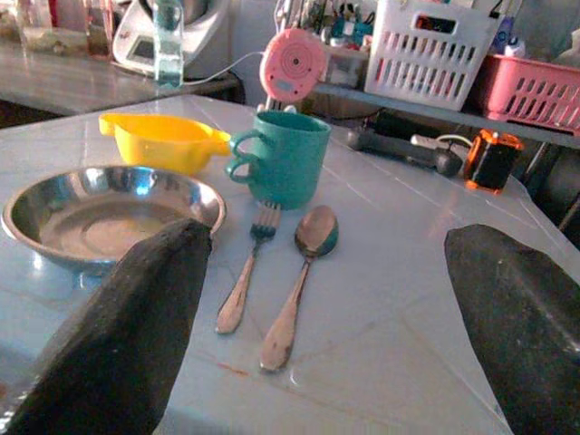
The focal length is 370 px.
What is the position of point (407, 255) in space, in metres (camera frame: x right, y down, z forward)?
(0.117, 0.043, 0.372)

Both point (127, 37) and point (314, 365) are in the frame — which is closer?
point (314, 365)

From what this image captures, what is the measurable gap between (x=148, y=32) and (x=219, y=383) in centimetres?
107.4

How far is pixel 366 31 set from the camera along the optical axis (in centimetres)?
96.1

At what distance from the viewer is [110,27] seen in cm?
116.4

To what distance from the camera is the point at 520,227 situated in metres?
0.503

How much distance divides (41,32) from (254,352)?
1.256 metres

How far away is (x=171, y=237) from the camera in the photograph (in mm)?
80

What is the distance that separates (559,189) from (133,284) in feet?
3.584

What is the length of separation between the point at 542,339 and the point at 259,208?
13.13 inches

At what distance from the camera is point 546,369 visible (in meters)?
0.061

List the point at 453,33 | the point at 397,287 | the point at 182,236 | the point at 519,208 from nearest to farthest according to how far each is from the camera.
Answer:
the point at 182,236, the point at 397,287, the point at 519,208, the point at 453,33

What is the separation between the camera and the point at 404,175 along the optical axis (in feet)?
2.009

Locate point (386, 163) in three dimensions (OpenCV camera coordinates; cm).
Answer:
(16.7, -8.5, 64.9)

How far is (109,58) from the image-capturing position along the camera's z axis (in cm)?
117.5

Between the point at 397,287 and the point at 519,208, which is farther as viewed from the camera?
the point at 519,208

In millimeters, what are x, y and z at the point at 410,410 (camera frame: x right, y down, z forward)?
(68, 113, 210)

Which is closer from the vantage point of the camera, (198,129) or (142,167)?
(142,167)

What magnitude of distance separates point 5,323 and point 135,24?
1057mm

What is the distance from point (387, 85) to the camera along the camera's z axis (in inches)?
31.59

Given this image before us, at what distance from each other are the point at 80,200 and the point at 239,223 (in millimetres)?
145

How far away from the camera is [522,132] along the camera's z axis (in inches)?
29.94

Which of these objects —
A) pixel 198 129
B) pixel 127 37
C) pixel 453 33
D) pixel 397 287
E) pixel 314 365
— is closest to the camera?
pixel 314 365
